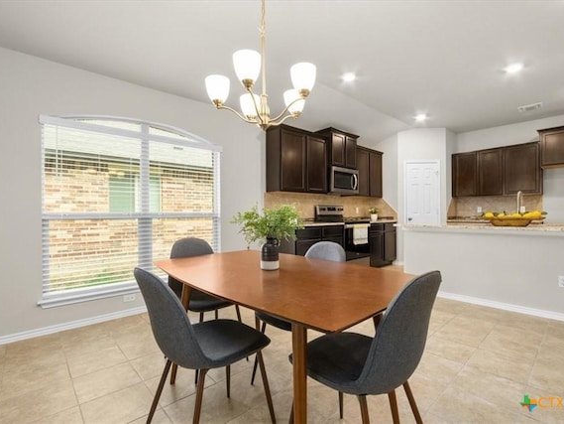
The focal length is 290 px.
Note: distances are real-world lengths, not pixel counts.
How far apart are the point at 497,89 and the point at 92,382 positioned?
5202 millimetres

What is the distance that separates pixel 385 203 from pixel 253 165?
3364 millimetres

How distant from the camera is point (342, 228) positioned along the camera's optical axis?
499 cm

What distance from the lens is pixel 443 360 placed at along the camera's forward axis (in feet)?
6.98

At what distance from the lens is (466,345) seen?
2.36m

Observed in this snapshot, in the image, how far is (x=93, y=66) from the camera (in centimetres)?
282

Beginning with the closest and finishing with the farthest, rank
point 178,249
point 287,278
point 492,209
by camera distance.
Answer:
point 287,278, point 178,249, point 492,209

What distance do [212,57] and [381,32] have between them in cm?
156

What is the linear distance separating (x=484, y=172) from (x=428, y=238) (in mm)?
2610

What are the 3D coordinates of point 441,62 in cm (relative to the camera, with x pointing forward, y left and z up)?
(302, -170, 159)

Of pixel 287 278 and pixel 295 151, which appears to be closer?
pixel 287 278

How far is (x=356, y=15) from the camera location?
2248mm

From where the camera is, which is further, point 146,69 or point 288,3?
point 146,69

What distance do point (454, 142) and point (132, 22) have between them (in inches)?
229

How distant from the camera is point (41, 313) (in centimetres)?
270

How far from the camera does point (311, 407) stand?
1.65m

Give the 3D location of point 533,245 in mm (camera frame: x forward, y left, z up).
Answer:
(2995, -2668, -357)

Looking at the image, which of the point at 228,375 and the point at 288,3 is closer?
the point at 228,375

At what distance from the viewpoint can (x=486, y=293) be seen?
3.31 metres

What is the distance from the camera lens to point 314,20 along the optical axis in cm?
229

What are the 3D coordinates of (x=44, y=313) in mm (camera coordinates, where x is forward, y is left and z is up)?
(2709, 2195, -935)

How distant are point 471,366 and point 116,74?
407cm

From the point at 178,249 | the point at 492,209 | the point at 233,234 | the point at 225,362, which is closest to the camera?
the point at 225,362
